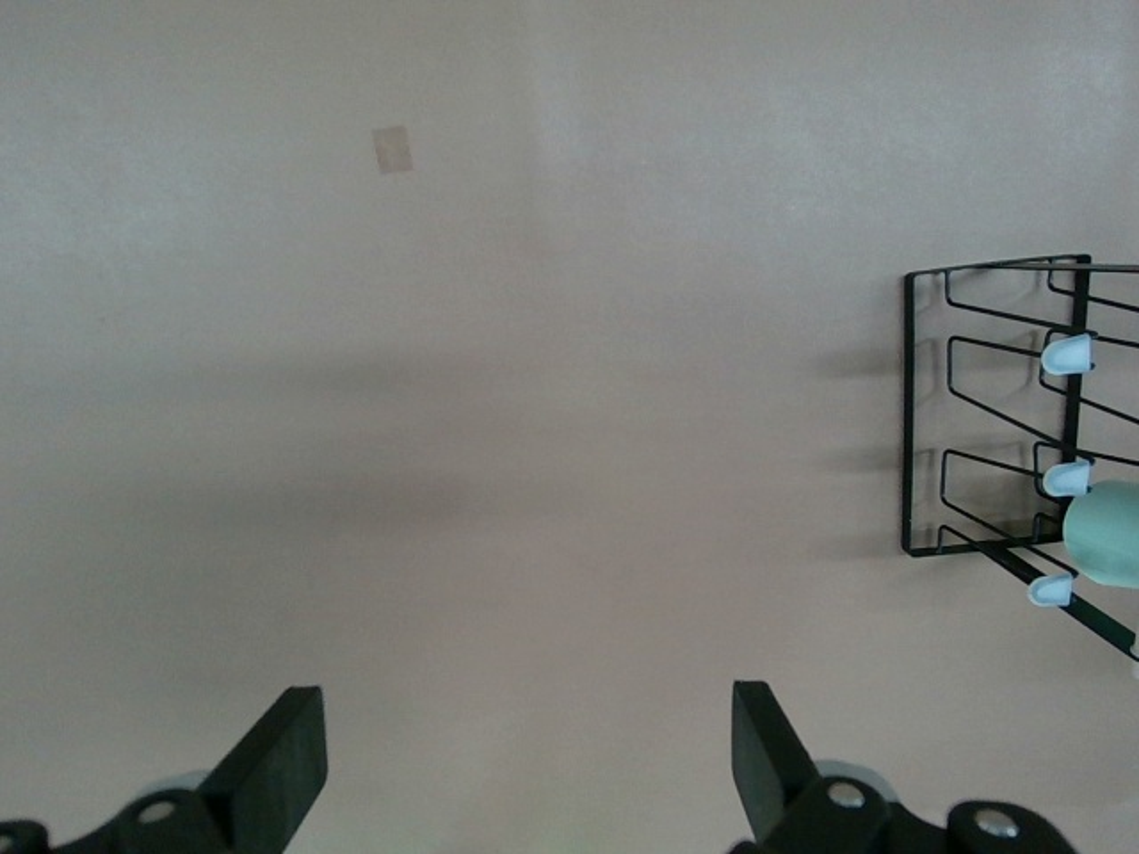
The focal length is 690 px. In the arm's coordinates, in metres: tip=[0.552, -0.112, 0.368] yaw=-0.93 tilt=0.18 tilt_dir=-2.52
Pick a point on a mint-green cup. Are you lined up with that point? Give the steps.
Mint-green cup: at (1100, 523)
Where the gripper would land: (561, 385)
Error right in the picture ≈ 0.315 m
Error up in the picture ≈ -0.060 m
Picture right, in the arm's axes = (cos(yaw), sin(yaw)) = (cos(-0.93), sin(-0.93)) = (0.598, -0.802)
Picture up, in the arm's axes = (-sin(yaw), cos(yaw)) = (0.802, 0.598)
Move = error right × picture right + error up × picture up = 0.315 × (0.598, -0.802) + (-0.060) × (0.802, 0.598) = (0.140, -0.289) m
New position = tip + move = (0.552, -0.112) + (0.140, -0.289) = (0.692, -0.401) m
Distance to move = √(0.140² + (-0.289)²) = 0.321 m
Lined up (within 0.02 m)? 0.321 ≥ 0.02, so no
